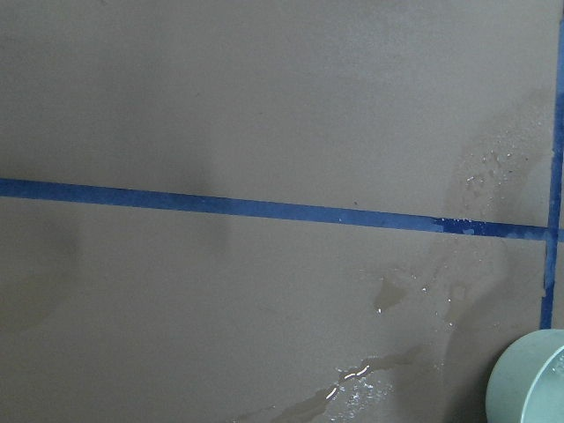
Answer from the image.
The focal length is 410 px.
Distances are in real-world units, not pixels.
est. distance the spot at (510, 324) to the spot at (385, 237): 0.118 metres
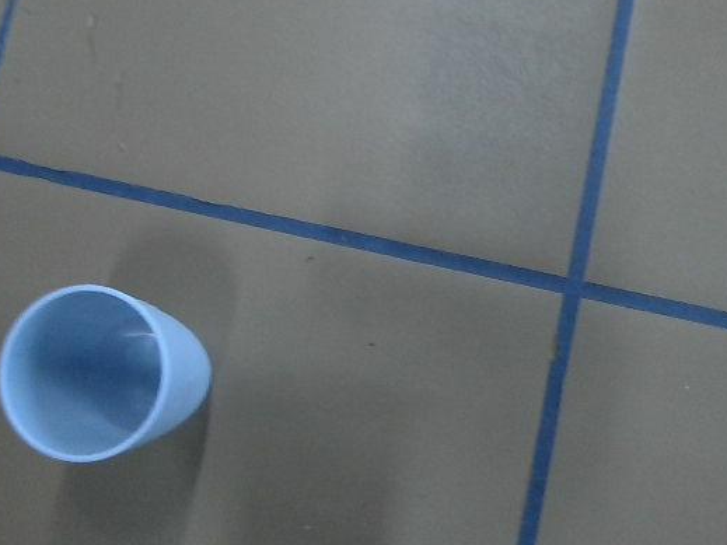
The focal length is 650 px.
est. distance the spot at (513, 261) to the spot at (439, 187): 0.065 metres
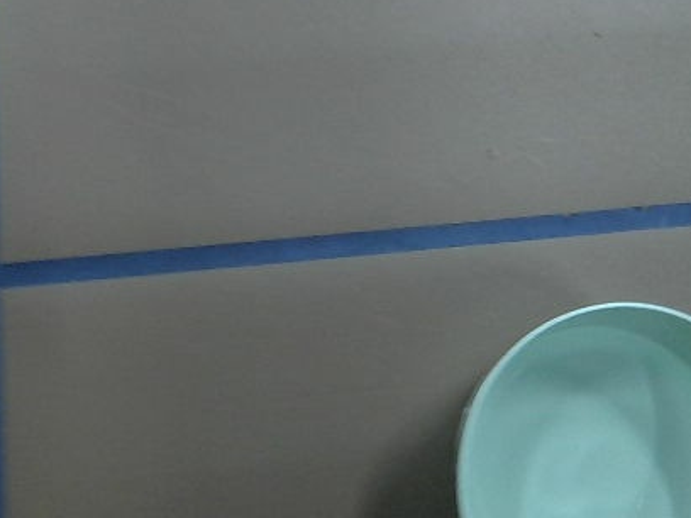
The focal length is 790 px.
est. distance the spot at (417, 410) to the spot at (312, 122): 0.122 metres
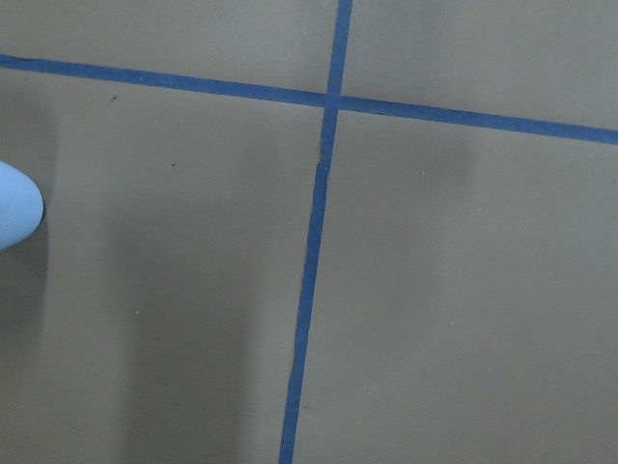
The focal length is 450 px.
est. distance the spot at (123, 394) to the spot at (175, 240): 0.122 metres
